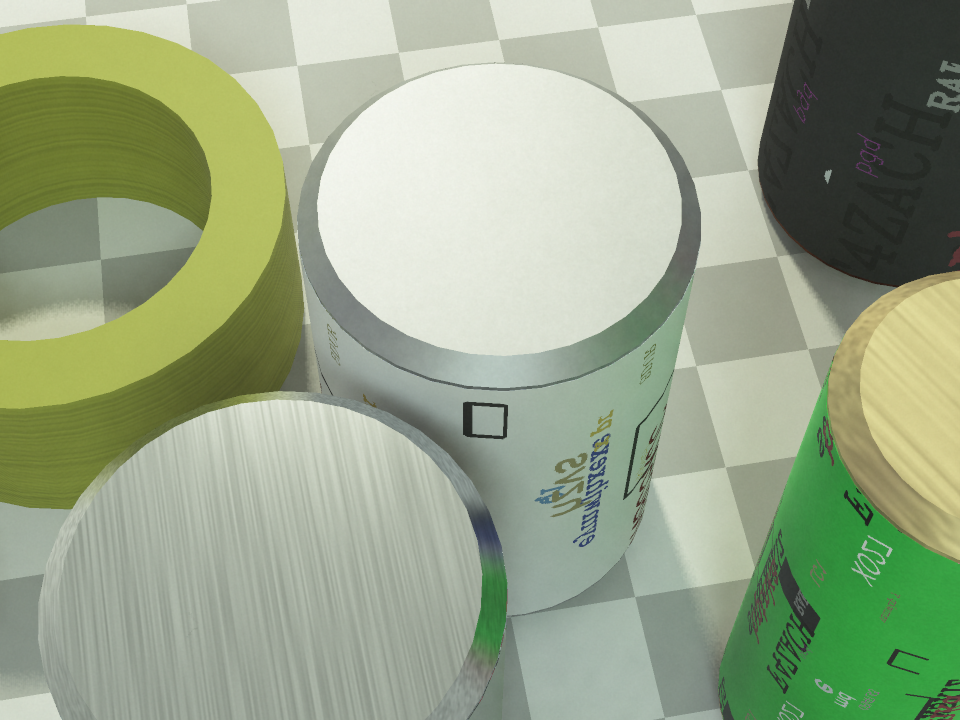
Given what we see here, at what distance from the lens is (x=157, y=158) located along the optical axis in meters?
0.403

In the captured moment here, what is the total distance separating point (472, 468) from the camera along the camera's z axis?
0.296 m

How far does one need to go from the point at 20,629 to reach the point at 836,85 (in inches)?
8.81

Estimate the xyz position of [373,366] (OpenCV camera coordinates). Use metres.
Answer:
(-0.019, 0.001, 0.278)

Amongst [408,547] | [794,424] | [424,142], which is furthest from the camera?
[794,424]

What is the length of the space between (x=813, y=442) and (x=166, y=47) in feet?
0.686

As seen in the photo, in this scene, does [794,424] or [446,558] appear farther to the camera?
[794,424]

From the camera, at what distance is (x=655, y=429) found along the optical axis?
321 millimetres

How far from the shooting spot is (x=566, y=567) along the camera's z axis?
13.45 inches

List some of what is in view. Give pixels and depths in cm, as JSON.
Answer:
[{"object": "can", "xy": [509, 297], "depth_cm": 27.5}]

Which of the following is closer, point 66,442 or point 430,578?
point 430,578

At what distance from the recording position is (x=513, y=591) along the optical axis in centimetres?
34.5

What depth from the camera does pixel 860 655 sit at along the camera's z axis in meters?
0.266

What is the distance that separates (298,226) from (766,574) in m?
0.107

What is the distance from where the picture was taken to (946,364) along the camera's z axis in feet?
0.788

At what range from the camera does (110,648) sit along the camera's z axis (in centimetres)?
24.1

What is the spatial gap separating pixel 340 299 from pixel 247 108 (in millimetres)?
117

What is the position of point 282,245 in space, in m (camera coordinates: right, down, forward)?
(-0.045, -0.026, 0.364)
